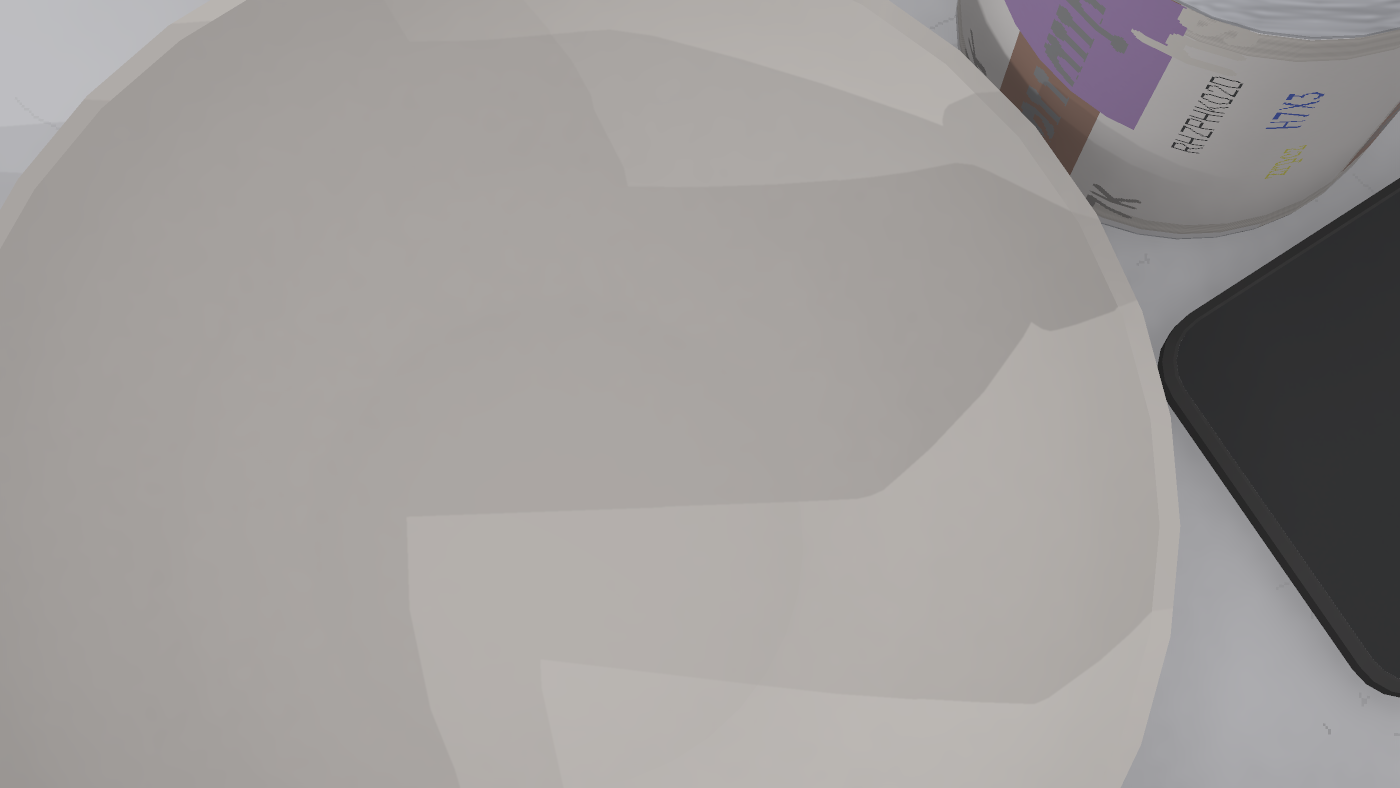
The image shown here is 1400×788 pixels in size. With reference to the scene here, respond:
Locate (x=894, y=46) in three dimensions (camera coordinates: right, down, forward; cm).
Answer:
(2.9, -5.3, 40.7)

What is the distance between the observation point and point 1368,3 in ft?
1.103

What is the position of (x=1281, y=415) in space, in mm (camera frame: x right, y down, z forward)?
(93, 3, 429)

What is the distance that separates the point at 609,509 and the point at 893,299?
0.056 meters

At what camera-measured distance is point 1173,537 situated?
0.389m

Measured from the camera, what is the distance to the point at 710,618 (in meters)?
0.427

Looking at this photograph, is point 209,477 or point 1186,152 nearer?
point 1186,152

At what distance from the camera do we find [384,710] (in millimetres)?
424

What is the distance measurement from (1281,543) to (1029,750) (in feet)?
0.192

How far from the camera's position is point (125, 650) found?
414 mm

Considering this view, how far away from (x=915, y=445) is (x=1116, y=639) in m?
0.051

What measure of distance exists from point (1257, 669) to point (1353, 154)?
0.273ft

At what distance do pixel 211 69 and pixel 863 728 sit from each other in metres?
0.143

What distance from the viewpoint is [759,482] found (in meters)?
0.431

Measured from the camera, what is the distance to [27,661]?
40.1cm

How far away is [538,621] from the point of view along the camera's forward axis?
0.427 meters

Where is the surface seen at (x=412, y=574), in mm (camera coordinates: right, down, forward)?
(-46, 29, 429)

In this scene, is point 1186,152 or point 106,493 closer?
point 1186,152

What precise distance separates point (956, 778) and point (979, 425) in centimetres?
5.5

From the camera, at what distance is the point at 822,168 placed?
1.396 ft
